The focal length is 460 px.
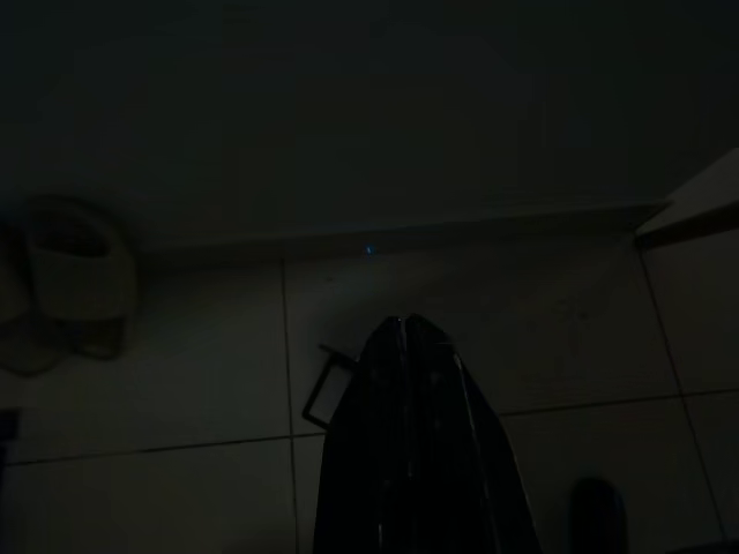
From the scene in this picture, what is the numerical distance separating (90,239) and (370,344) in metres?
0.55

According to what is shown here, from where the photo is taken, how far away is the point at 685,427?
699 millimetres

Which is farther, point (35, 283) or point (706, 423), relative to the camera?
point (706, 423)

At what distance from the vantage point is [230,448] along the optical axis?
0.66 meters

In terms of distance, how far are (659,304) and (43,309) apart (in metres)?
0.90

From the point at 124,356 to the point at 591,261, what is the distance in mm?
764

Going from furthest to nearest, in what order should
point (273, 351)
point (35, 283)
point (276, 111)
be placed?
1. point (273, 351)
2. point (35, 283)
3. point (276, 111)

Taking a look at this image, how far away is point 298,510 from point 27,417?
41.3cm

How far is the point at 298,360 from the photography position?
0.70m

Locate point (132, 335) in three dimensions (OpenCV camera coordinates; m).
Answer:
(-0.364, 0.086, 0.701)

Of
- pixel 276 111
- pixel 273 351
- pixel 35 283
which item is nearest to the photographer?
pixel 276 111

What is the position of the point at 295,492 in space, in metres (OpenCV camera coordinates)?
(-0.107, 0.300, 0.648)

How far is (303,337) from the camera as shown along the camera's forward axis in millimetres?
713

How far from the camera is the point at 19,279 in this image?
1.835 feet

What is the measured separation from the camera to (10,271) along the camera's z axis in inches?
21.70

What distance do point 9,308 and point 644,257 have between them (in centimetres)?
93.6

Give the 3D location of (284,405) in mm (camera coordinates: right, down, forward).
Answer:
(-127, 186, 681)

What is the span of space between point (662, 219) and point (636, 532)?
50.1 centimetres

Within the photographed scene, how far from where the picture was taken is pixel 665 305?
0.76 m

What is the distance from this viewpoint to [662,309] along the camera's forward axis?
0.76 m

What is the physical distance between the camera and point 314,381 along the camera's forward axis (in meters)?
0.69

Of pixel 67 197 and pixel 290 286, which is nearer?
pixel 67 197
